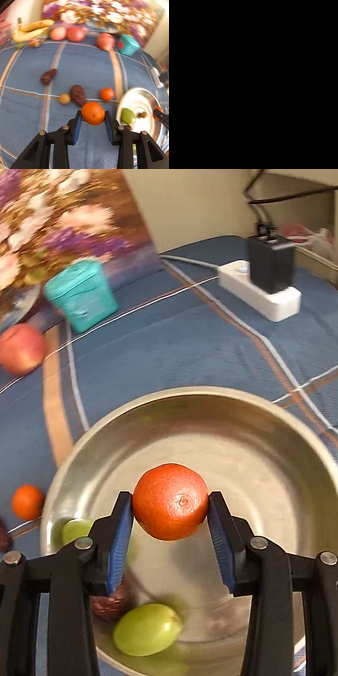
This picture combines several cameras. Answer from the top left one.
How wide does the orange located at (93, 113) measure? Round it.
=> approx. 3 centimetres
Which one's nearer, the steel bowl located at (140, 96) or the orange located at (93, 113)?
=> the orange
